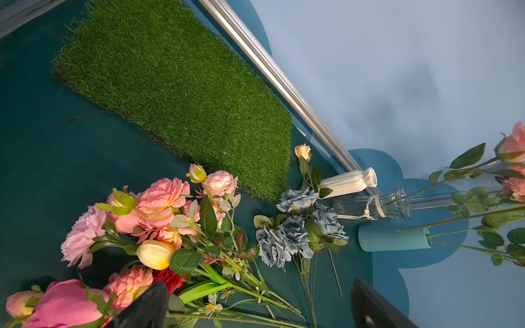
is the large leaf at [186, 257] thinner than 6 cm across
yes
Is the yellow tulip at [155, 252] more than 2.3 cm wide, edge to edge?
yes
